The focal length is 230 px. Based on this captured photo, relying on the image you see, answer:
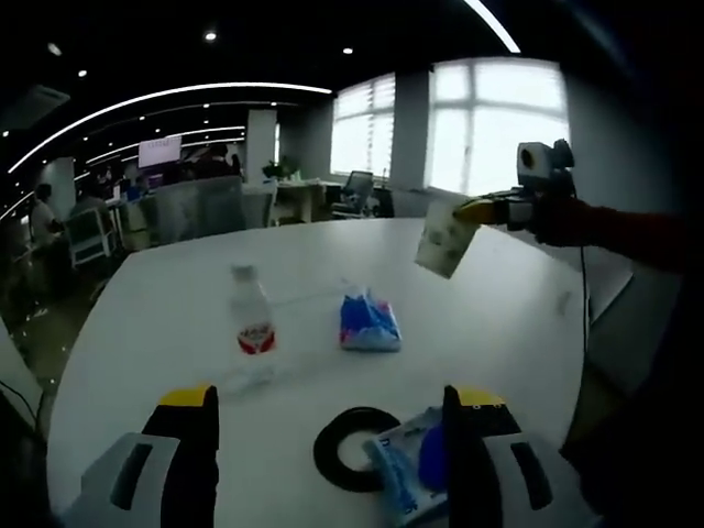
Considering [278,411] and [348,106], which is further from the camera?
[348,106]

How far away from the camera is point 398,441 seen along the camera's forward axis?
19.8cm

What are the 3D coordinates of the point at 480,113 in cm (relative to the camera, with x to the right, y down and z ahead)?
(148.6, -178.7, 173.8)

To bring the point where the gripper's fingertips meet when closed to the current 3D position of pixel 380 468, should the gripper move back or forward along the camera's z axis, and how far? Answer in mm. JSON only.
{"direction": "forward", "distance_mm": 48}

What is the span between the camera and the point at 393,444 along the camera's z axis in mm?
193

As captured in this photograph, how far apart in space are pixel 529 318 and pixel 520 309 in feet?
0.126

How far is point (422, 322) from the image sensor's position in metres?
0.429

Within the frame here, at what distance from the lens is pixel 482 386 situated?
28.8cm

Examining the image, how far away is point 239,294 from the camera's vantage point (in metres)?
0.252

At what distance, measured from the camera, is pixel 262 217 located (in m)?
1.074

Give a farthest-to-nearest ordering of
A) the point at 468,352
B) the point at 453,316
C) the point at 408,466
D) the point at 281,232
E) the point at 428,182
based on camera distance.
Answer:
the point at 428,182 → the point at 281,232 → the point at 453,316 → the point at 468,352 → the point at 408,466

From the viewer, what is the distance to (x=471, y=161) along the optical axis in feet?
6.882

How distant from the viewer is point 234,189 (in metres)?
0.977

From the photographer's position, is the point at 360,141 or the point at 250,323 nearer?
the point at 250,323

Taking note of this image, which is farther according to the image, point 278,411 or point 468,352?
point 468,352

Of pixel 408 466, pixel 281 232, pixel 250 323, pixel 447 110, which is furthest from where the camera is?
pixel 447 110

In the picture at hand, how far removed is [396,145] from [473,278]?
3.038 m

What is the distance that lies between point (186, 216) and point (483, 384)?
1222 millimetres

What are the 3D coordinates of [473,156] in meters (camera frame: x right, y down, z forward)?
(1.452, -1.355, 2.056)

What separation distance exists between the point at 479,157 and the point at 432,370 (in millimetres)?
2598

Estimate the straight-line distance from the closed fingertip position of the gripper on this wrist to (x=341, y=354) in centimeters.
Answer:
24.8

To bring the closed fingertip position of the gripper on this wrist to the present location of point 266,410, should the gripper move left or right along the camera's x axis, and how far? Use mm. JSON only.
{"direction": "left", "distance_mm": 101}

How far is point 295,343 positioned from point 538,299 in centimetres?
65.8

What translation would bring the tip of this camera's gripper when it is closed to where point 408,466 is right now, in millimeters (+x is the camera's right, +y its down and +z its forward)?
(69, 143, 49)

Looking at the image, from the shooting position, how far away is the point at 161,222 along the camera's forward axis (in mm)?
835

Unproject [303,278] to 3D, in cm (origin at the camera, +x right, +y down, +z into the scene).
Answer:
(-10.0, 0.2, 56.6)

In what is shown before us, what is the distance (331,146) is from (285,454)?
5049 millimetres
